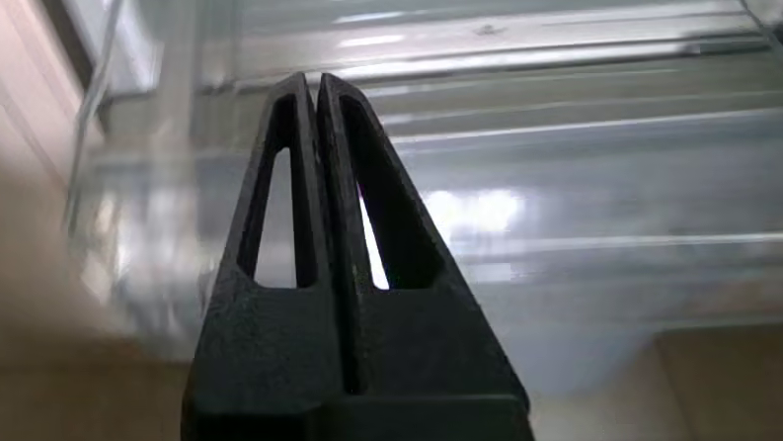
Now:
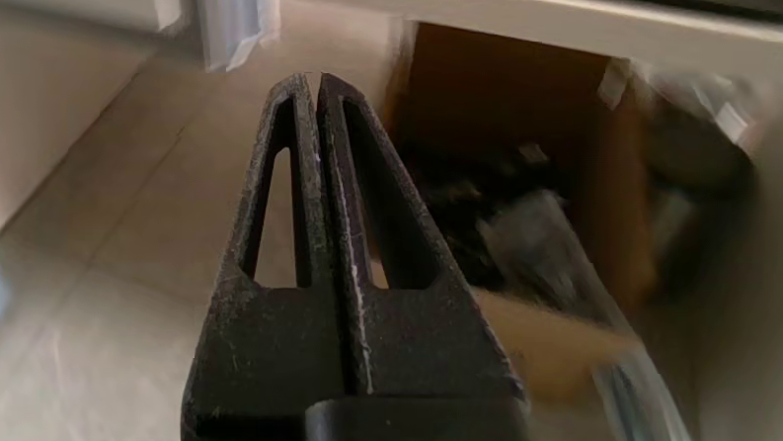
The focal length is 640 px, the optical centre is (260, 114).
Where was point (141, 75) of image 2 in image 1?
out of view
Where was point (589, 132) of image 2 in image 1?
out of view
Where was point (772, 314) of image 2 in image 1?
out of view
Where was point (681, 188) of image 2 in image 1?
out of view
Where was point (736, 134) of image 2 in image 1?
out of view
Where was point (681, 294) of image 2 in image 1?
out of view
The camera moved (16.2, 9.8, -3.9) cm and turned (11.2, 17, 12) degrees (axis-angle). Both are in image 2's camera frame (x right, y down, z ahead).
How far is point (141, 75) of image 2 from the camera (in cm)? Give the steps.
Match in image 1: out of view, so can't triangulate
Depth by eye ~ 172.4 cm
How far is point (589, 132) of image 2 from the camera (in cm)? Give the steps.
Match in image 1: out of view, so can't triangulate
Depth by eye ~ 121.1 cm
